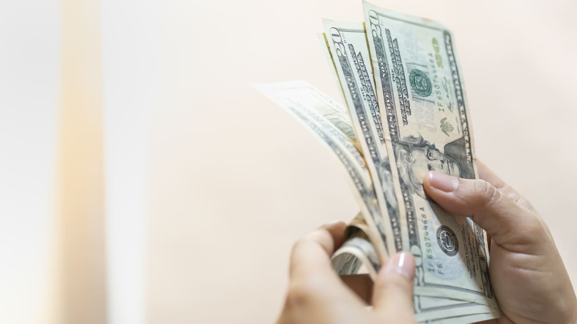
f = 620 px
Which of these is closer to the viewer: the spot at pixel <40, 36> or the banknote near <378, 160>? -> the banknote near <378, 160>
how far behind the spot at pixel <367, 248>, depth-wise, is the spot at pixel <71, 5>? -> 11.1 cm
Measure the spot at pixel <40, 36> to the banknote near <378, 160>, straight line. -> 20.9 cm
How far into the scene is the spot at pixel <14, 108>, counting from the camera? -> 34.5 cm
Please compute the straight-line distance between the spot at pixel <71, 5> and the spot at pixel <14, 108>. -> 7.6 cm
